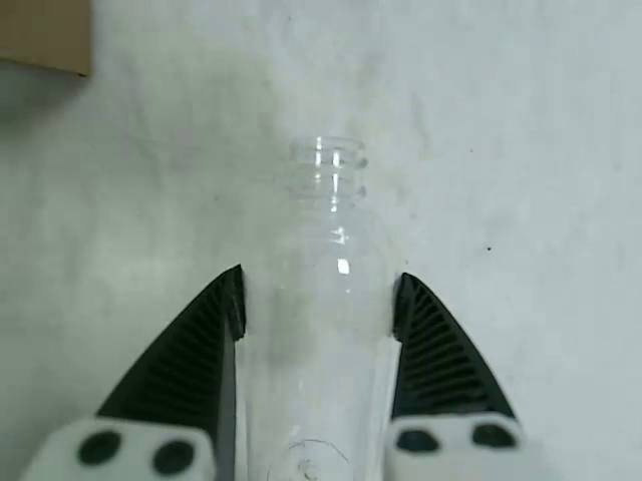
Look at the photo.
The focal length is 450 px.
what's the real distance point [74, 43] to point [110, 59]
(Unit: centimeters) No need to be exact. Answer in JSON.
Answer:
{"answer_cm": 1}
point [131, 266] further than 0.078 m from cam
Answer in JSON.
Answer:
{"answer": true}
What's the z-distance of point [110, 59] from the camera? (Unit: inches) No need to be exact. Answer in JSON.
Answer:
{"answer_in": 6}
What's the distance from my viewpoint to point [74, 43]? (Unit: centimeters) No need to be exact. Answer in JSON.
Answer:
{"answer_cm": 15}
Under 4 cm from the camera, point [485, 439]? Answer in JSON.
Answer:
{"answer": false}
